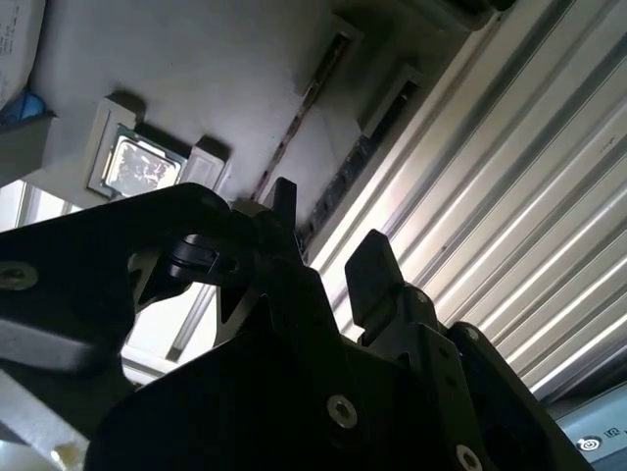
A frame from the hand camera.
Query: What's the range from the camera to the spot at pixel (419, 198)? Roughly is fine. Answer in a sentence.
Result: The scene depth at the spot at pixel (419, 198) is 0.22 metres.
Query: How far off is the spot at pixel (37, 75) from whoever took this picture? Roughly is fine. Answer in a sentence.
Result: The camera is separated from the spot at pixel (37, 75) by 0.19 metres.
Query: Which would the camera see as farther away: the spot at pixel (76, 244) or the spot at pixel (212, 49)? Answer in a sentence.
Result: Comparing the spot at pixel (212, 49) and the spot at pixel (76, 244), the more distant object is the spot at pixel (212, 49).
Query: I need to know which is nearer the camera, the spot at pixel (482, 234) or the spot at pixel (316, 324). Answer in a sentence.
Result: Of the spot at pixel (482, 234) and the spot at pixel (316, 324), the camera is closer to the spot at pixel (316, 324).
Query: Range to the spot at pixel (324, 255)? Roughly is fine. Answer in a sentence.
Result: The spot at pixel (324, 255) has a depth from the camera of 0.24 metres.
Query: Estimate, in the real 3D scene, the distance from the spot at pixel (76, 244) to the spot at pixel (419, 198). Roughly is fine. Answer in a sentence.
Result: From the spot at pixel (76, 244) to the spot at pixel (419, 198) it is 0.19 metres.
